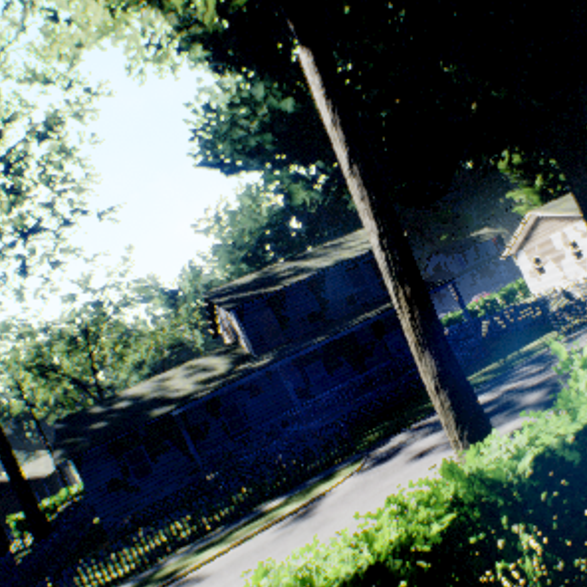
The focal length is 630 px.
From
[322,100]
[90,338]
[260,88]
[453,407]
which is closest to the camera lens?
[453,407]

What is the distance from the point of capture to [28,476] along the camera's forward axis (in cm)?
7390

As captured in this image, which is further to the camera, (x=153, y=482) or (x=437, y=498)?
(x=153, y=482)

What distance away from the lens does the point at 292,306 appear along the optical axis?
36.1 meters

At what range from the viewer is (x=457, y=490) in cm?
657

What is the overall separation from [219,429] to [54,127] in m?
20.0

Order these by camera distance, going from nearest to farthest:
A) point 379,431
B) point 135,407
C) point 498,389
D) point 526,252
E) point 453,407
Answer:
point 453,407
point 498,389
point 379,431
point 135,407
point 526,252

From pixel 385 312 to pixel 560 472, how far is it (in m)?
25.2

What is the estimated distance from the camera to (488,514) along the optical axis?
6.27m

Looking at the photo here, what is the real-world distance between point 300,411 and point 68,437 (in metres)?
12.5

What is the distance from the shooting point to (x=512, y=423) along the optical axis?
54.5 feet

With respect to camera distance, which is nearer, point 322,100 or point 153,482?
point 322,100

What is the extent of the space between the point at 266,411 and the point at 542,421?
94.4 ft

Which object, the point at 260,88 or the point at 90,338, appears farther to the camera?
the point at 90,338

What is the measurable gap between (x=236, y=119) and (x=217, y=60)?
8.54 ft

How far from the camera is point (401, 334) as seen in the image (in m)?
37.0

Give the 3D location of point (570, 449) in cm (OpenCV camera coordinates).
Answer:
(297, 168, 636)

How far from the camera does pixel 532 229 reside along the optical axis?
45.6 meters

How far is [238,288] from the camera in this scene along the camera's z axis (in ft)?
126

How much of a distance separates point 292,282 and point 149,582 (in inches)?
728

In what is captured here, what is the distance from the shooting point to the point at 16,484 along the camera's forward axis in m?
39.8

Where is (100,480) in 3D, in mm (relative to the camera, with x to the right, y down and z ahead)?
(-9068, 9201, 33052)

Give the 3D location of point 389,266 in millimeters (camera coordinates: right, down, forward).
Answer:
(1684, -442, 10679)
